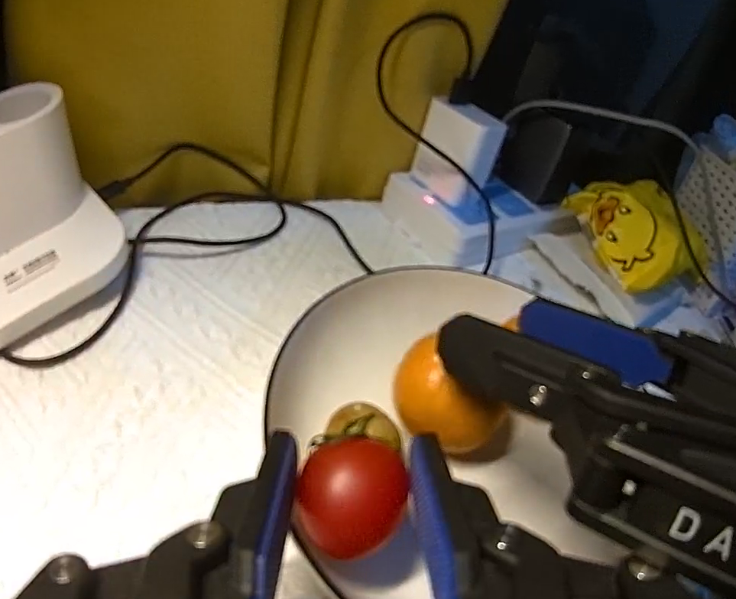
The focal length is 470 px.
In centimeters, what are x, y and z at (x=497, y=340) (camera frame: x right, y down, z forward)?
(3.5, 1.1, 12.5)

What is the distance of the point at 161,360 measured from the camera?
17.6 centimetres

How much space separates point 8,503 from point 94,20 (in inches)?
8.12

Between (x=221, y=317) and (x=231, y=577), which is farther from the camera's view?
(x=221, y=317)

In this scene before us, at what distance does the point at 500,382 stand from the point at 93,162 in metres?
0.232

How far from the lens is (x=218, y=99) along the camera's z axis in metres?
0.227

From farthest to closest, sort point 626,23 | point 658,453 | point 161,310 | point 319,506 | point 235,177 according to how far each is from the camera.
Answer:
point 626,23 > point 235,177 > point 161,310 > point 319,506 > point 658,453

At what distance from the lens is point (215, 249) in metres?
0.237

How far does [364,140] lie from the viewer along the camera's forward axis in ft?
0.908

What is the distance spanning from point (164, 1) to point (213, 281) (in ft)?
0.459

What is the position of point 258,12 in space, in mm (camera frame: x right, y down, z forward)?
(-50, -137, 188)

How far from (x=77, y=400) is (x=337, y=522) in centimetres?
11.3

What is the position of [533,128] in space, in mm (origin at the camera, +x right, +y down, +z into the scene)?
(113, -118, 294)

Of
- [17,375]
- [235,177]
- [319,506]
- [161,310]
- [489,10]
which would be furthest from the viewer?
[235,177]

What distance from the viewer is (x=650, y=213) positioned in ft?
0.886

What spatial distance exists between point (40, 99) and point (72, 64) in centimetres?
2.6

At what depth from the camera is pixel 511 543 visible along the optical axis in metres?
0.073

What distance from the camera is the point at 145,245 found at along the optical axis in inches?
8.82

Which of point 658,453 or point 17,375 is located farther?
point 17,375

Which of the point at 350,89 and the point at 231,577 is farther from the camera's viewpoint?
the point at 350,89

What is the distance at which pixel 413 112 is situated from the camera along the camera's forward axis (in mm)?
266

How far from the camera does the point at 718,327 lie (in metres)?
0.319

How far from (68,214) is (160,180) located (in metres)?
0.068
